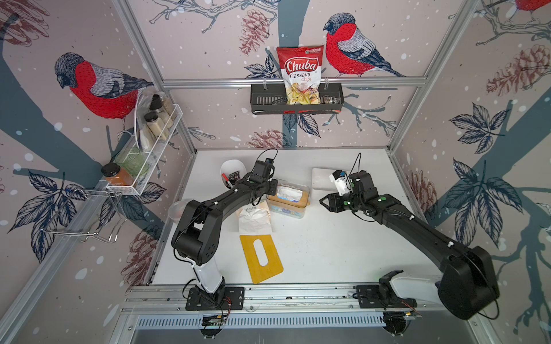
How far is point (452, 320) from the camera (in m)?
0.715
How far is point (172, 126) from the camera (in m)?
0.876
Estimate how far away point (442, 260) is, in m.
0.440
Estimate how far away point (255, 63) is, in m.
0.918
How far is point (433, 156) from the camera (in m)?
0.937
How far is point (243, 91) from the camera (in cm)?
101.4
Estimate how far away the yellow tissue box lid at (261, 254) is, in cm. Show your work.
Physical span ≈ 13.3 cm
Opposite edges: (245, 260), (277, 249)
Apparent span = sqrt((277 - 245)^2 + (260 - 249)^2) = 34 px
Focal length ≈ 210 px
Distance = focal length * physical span / apparent span = 210 * 13.3 / 34 = 82.1 cm
